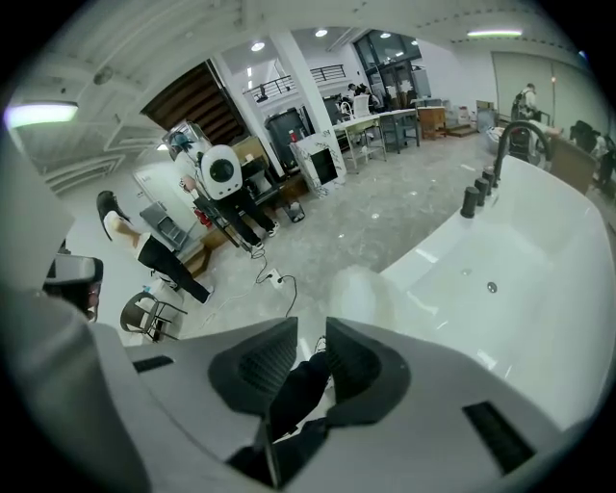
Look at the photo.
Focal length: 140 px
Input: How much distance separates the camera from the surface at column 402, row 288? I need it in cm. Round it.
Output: Approx. 28 cm.
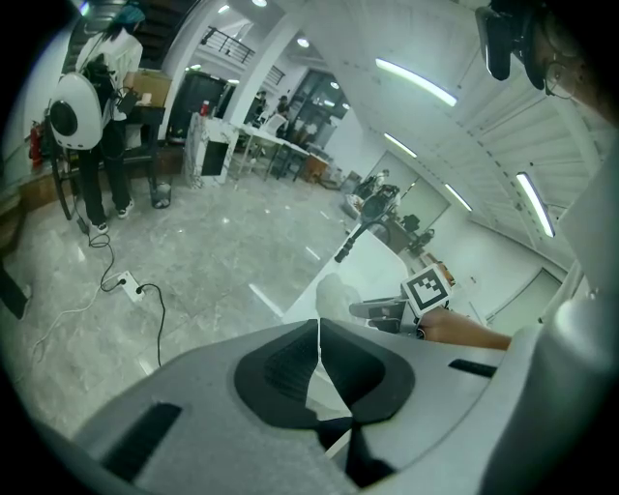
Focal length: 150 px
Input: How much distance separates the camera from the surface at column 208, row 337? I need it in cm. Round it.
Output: Approx. 65 cm.
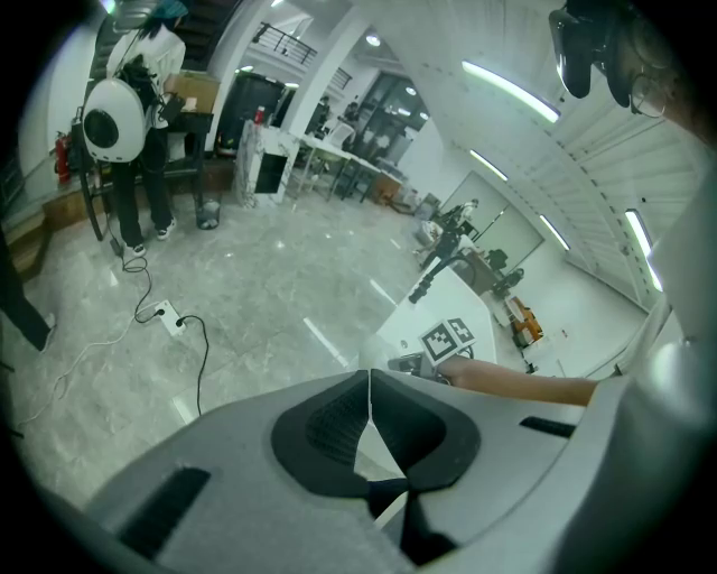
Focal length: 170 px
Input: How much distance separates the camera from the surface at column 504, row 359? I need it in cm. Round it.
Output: Approx. 234 cm.
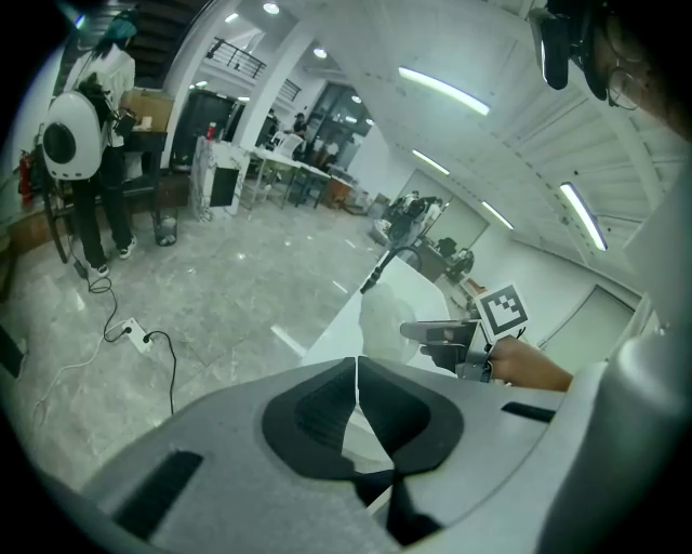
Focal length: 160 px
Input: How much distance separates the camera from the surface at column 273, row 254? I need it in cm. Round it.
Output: Approx. 156 cm.
